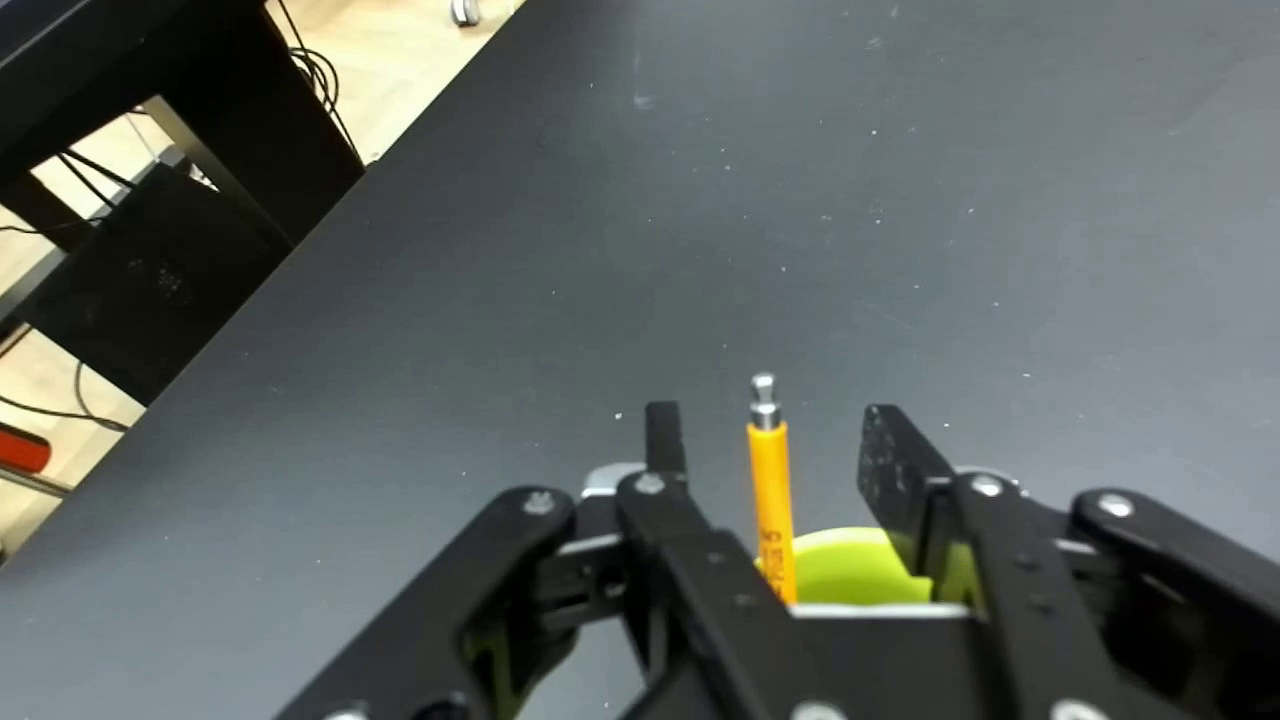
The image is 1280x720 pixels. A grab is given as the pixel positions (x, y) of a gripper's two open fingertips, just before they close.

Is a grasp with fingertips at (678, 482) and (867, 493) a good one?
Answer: Yes

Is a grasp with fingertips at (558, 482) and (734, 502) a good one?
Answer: No

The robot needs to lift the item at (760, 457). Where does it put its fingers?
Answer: [[705, 504], [840, 493]]

